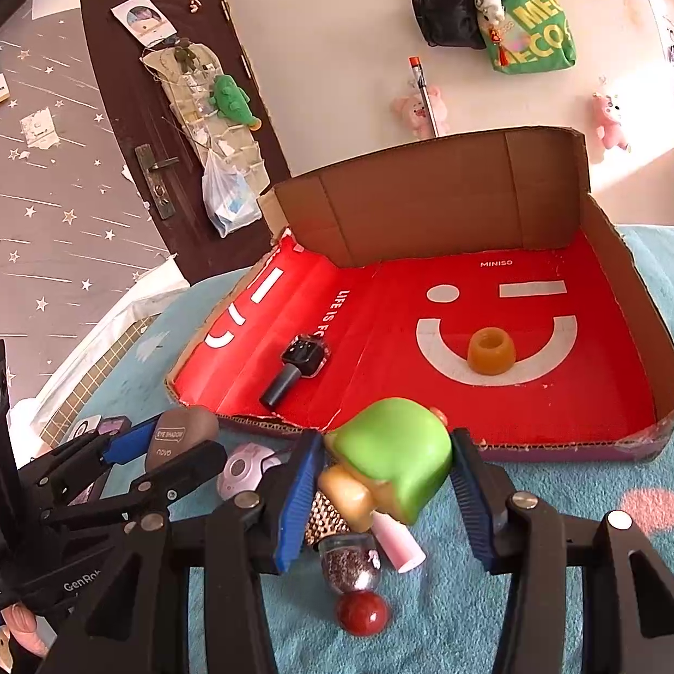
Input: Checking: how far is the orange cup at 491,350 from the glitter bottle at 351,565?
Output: 16.2 centimetres
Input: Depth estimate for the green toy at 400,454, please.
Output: 9.5 centimetres
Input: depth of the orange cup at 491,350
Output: 22.3 centimetres
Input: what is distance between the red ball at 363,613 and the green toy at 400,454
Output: 9.9 centimetres
